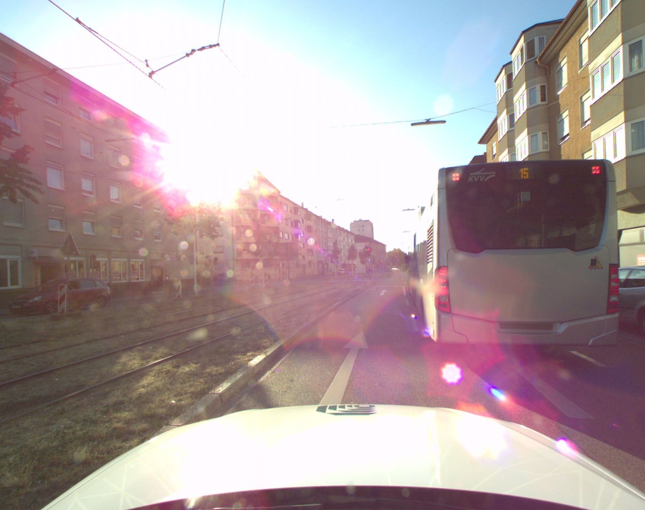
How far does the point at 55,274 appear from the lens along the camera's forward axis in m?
24.0

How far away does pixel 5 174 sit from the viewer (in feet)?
34.0

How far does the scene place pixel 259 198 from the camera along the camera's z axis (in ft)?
205

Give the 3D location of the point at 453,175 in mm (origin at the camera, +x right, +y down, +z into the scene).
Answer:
(1972, -1164, 5298)

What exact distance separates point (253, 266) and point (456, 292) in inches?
1982

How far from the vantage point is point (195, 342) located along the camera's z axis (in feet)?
26.2

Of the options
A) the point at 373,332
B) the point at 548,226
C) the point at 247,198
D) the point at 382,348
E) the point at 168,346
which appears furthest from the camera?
the point at 247,198

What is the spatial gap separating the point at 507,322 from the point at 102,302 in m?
20.8

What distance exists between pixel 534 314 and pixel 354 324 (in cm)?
544

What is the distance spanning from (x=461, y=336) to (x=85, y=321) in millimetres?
11951

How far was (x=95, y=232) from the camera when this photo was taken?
2707cm

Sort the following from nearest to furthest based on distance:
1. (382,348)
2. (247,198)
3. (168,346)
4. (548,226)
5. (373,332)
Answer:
(548,226) → (382,348) → (168,346) → (373,332) → (247,198)

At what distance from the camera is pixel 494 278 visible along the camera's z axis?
504cm

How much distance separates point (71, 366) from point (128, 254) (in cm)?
2662

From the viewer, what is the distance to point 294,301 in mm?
17837

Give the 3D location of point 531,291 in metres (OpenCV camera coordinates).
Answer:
(2.97, 0.51, 4.92)

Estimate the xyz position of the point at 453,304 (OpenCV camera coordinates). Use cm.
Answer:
(195, 73, 515)

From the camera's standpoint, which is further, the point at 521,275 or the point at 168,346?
the point at 168,346

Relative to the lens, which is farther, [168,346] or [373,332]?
[373,332]

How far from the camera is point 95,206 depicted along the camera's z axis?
2710 cm

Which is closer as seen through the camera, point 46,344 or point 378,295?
point 46,344

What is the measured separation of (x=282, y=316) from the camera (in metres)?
11.7

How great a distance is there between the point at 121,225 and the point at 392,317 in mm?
26189
